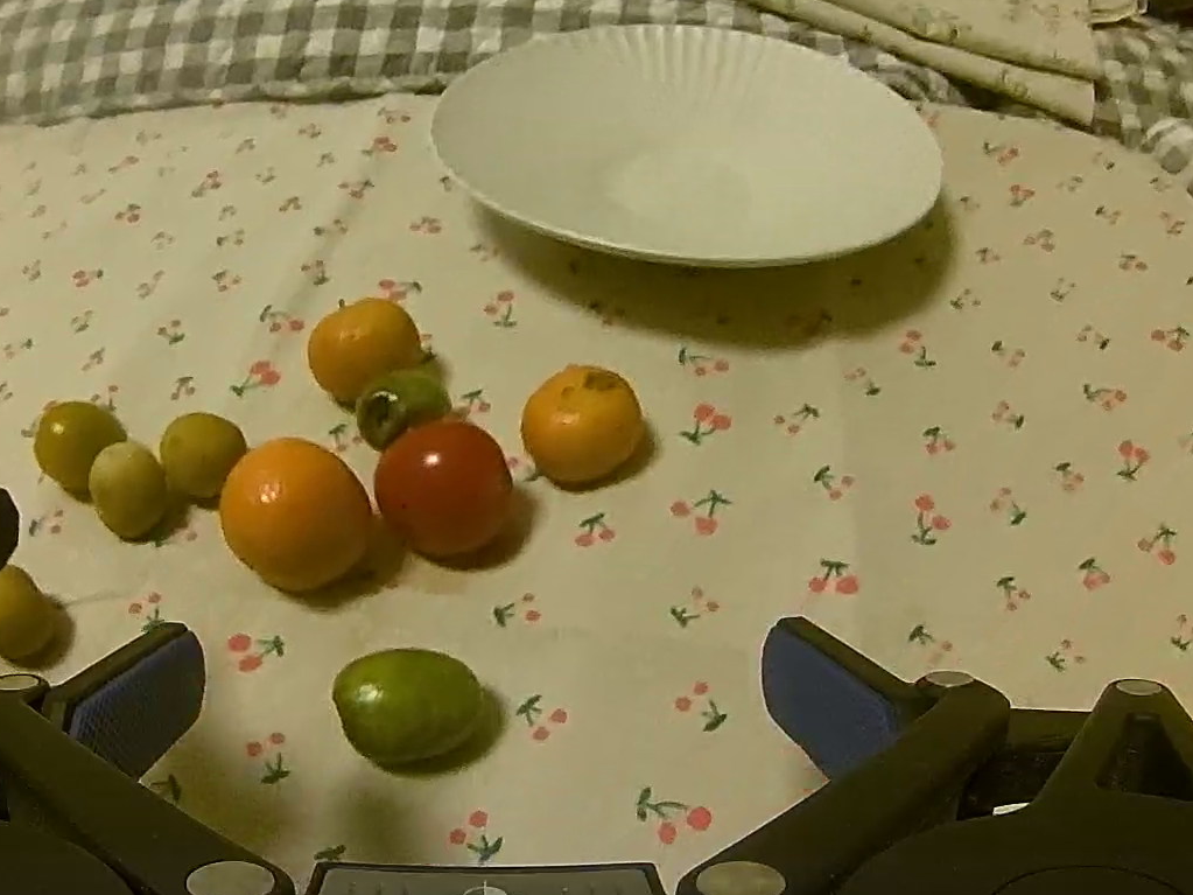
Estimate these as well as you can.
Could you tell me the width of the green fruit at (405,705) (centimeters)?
About 3.3 centimeters.

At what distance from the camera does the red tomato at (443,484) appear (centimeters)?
About 22.7 centimeters.

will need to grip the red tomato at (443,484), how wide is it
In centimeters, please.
About 3.6 centimeters.

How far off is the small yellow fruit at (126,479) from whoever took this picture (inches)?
About 9.6 inches.

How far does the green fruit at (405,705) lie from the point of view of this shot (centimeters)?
About 18.5 centimeters.

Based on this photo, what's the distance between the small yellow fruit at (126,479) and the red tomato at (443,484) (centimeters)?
About 9.7 centimeters.

